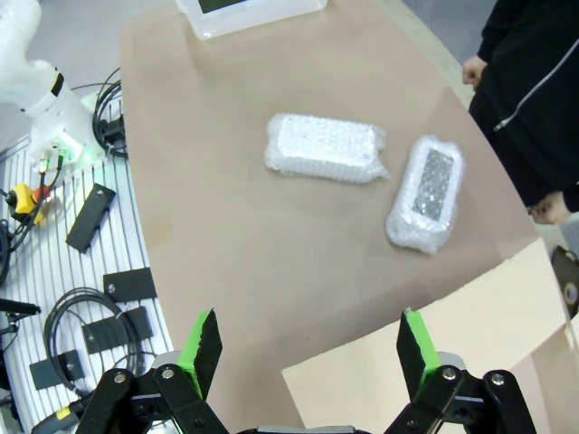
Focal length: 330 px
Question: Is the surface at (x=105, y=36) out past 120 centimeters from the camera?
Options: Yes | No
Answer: Yes

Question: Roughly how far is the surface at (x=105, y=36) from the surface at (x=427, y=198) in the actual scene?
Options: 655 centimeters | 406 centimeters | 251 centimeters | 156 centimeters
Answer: 251 centimeters

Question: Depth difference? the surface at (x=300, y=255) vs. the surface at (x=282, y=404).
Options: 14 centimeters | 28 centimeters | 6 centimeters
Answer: 6 centimeters

